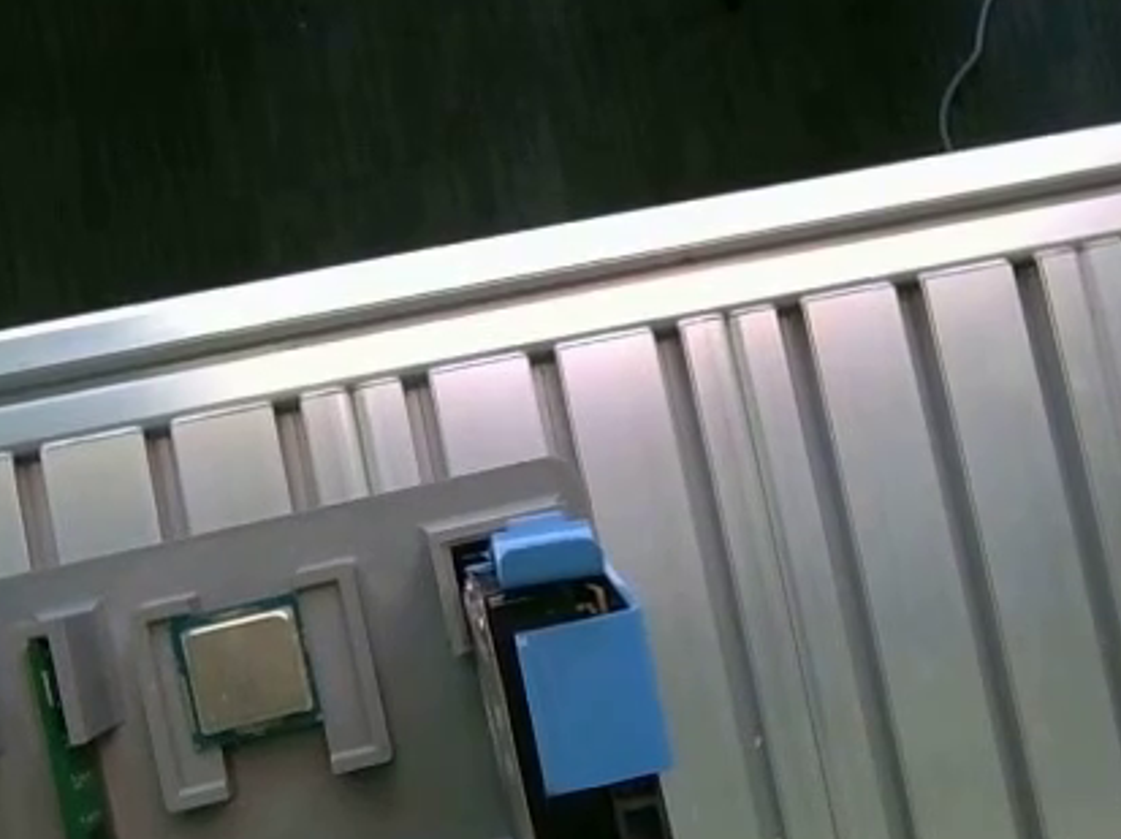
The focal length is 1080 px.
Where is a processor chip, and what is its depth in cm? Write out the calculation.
Location: (245, 669)
Edge pixels: (231, 611), (260, 733)
Apparent size = √((260 − 231)² + (733 − 611)²) = 125 px
Real size ≈ 3.5 cm
Depth = focal length × real size / apparent size = 1080 × 3.5 / 125 = 30.2 cm
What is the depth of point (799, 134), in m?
1.158
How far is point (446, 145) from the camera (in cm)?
113.2
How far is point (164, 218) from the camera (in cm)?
110.7
